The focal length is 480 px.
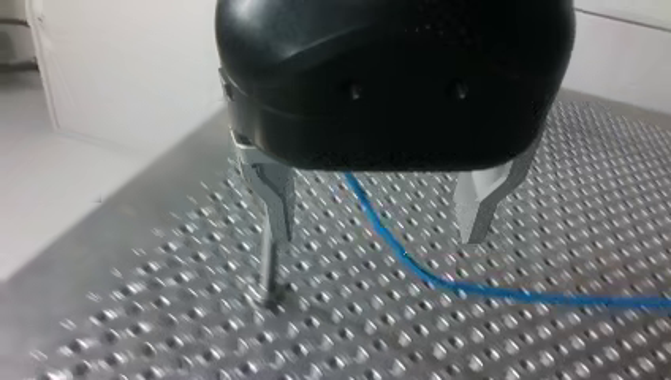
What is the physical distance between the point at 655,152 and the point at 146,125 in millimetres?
1369

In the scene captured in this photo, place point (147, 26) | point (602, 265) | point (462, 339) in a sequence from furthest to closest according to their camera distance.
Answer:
point (147, 26) → point (602, 265) → point (462, 339)

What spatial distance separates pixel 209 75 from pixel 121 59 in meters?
0.28

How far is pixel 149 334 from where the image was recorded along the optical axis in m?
0.25

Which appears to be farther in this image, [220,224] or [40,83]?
[40,83]

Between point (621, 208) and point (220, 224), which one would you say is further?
point (621, 208)

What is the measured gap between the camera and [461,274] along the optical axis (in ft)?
1.07

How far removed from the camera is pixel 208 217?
330mm

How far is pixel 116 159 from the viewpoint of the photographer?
60.76 inches

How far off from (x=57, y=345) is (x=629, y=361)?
1.029ft

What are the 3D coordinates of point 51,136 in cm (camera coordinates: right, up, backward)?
(-95.3, 22.4, -158.9)

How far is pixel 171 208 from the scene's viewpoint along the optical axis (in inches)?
13.12

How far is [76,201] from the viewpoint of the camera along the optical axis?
1.36m

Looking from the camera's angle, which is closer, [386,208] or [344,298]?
[344,298]

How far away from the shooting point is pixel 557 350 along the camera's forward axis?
28.5 cm

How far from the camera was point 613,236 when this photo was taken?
386mm

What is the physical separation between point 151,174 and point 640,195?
0.43 meters

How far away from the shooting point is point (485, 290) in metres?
0.31

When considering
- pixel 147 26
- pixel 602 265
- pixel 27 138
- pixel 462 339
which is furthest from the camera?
pixel 27 138

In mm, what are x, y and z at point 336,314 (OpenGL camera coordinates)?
(-3, -64, -281)

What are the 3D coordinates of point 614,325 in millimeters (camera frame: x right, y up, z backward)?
(174, -77, -307)

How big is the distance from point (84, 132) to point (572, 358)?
1663 mm

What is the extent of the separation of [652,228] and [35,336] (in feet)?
1.47
